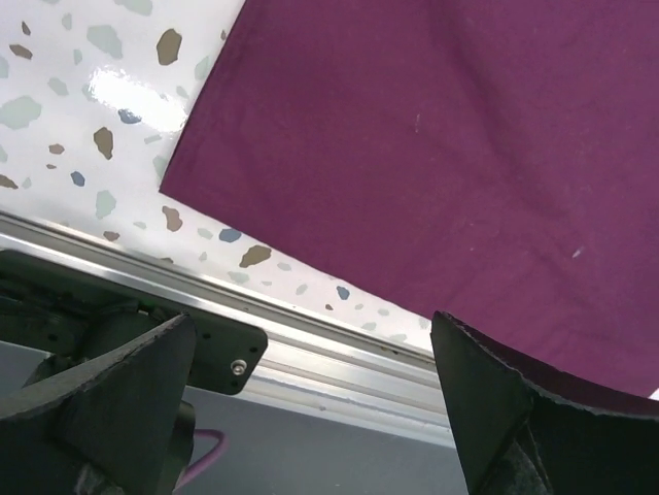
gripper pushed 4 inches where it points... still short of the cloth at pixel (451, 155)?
yes
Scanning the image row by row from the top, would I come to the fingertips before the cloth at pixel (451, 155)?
No.
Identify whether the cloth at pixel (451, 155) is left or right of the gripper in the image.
Right.
